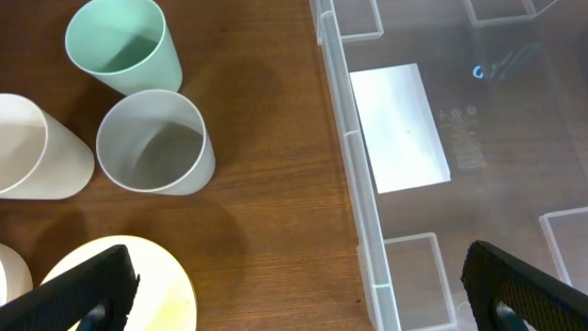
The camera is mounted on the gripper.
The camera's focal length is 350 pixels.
Is the container located at (490, 32) left or right of the robot hand? Tell me briefly.
Easy: right.
Suppose you drive the end effector forward by 20cm. Would you still come up short of the container located at (490, 32)?
Yep.
